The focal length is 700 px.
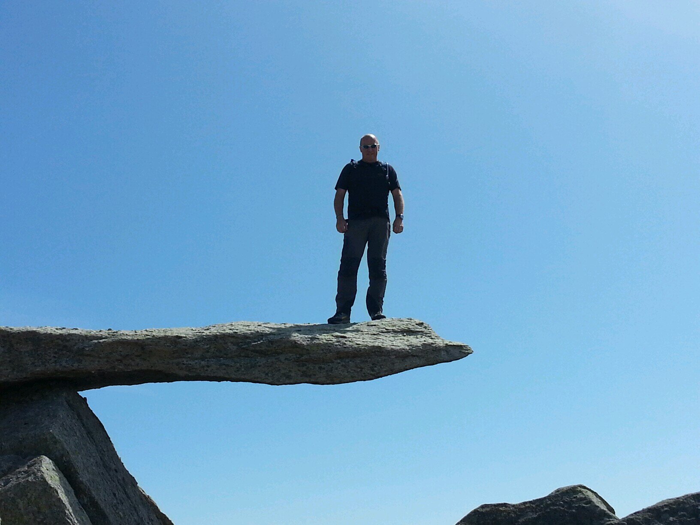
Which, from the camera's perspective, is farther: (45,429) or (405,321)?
(405,321)

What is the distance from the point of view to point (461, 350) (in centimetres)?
1107

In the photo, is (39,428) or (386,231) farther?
(386,231)

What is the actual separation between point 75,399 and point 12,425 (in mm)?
1126

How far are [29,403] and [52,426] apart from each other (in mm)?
996

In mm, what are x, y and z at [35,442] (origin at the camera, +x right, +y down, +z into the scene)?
(-4207, 2404, 9391)

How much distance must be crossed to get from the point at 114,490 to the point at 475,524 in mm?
5883

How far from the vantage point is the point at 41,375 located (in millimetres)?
10141

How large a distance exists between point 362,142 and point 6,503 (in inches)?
303

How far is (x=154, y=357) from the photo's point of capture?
10.4 meters

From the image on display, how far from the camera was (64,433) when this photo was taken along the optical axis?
970 cm

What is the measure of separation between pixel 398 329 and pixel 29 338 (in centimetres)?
551

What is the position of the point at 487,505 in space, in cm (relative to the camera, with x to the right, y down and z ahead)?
(238, 419, 1212)

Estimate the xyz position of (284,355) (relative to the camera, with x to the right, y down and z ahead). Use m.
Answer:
(-0.99, 1.41, 10.59)

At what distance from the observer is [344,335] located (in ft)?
35.5

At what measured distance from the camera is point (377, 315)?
470 inches

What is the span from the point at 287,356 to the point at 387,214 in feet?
10.7

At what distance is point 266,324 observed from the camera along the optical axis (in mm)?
11281

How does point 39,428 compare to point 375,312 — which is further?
point 375,312

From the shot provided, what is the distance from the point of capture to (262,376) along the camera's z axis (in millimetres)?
10484

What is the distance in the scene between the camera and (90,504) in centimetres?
933
